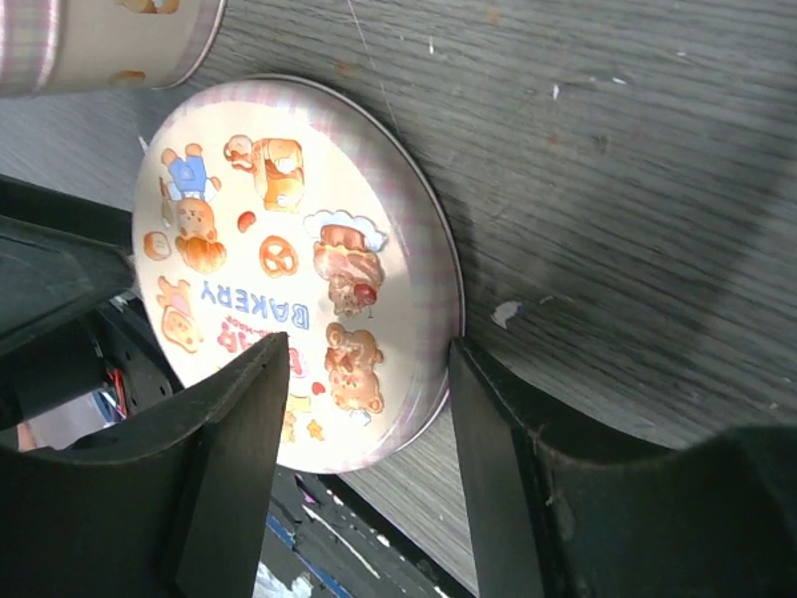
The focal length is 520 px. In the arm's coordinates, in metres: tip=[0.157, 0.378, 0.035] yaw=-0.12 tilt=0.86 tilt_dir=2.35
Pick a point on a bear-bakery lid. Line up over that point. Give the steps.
Bear-bakery lid: pixel (285, 217)
Where the gripper would land: (368, 346)
Error right in the picture ≈ -0.029 m
Error up in the picture ≈ 0.034 m
Picture right, in the arm's axes = (cos(yaw), sin(yaw)) = (cos(-0.12), sin(-0.12)) = (0.993, -0.120)
Picture up, in the arm's axes = (-sin(yaw), cos(yaw)) = (0.120, 0.993)
Move = error right × picture right + error up × picture up = -0.029 × (0.993, -0.120) + 0.034 × (0.120, 0.993) = (-0.025, 0.037) m
Goal = tip + move = (0.157, 0.378) + (-0.025, 0.037) = (0.132, 0.415) m
Distance to move = √((-0.025)² + 0.037²) = 0.045 m
Lined up before the move (within 0.02 m)? 0.045 ≥ 0.02, so no
